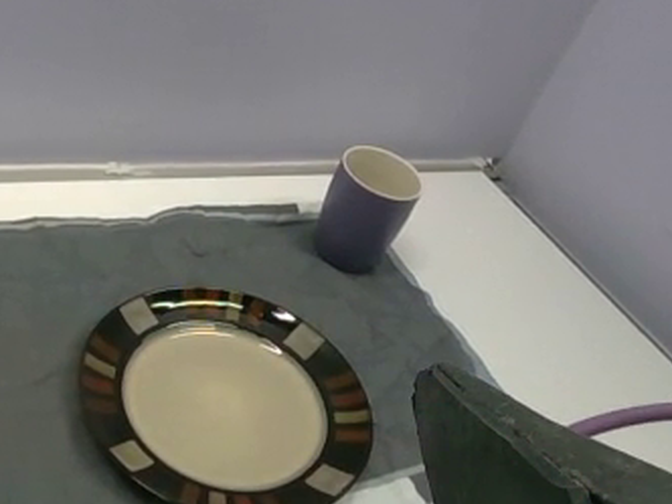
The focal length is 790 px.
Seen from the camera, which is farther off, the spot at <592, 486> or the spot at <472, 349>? The spot at <472, 349>
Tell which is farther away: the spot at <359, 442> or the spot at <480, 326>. The spot at <480, 326>
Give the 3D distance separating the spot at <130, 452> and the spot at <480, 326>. 40.2cm
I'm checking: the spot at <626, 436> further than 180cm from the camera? No
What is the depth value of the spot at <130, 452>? 50.7cm
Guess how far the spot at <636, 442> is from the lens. 74.5cm
